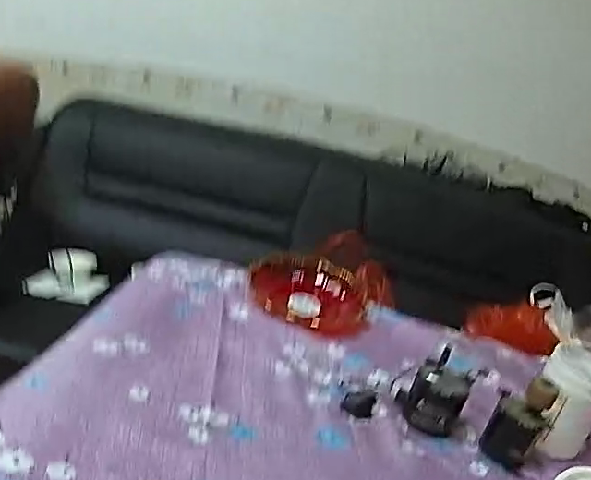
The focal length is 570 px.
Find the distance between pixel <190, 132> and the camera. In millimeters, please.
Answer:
1650 mm
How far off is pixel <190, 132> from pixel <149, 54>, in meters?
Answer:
0.369 m
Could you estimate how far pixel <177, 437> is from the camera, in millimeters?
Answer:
437 mm
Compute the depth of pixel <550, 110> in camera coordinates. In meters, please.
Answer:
1.761 m
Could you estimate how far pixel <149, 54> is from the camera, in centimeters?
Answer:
178.1 cm
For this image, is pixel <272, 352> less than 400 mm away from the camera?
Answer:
No
